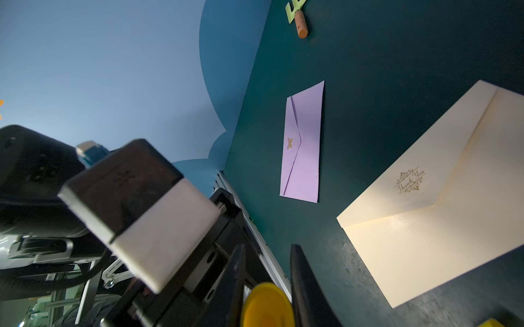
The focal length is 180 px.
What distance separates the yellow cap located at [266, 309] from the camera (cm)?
around 8.2 centimetres
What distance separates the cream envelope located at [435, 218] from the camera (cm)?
around 19.4 centimetres
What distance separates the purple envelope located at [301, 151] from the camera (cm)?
around 38.1 centimetres
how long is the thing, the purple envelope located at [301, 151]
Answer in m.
around 0.219 metres
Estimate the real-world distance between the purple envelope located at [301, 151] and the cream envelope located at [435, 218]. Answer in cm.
around 22.4 centimetres
